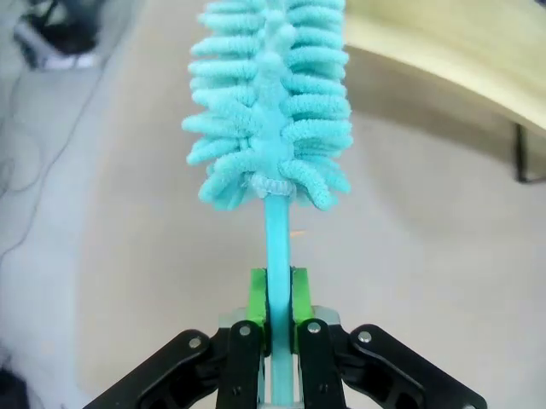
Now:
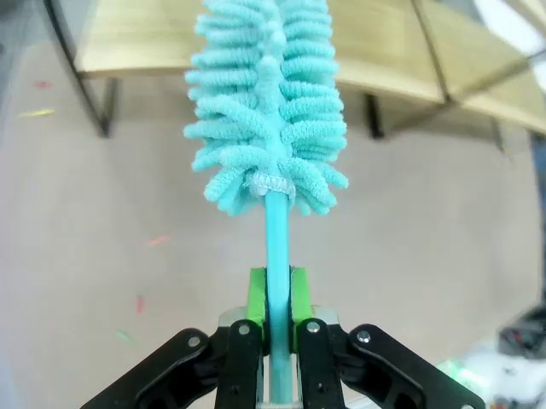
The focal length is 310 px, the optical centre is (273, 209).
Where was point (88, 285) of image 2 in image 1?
[191, 263]
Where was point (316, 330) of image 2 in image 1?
on the gripper
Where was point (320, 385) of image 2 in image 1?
on the gripper
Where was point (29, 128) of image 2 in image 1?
[157, 76]
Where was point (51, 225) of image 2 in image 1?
[164, 188]
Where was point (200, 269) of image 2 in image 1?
[320, 277]
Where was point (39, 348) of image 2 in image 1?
[112, 313]
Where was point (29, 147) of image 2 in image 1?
[154, 97]
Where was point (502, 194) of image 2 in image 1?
out of view
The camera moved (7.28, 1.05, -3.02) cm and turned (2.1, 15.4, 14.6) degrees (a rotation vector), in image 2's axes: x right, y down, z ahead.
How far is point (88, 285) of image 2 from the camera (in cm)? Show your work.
In image 1: (191, 263)
Lens distortion: too large to triangulate
Depth ≈ 33.4 cm
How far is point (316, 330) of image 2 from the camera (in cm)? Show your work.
In image 1: it moves with the camera, so can't triangulate
Depth ≈ 10.4 cm
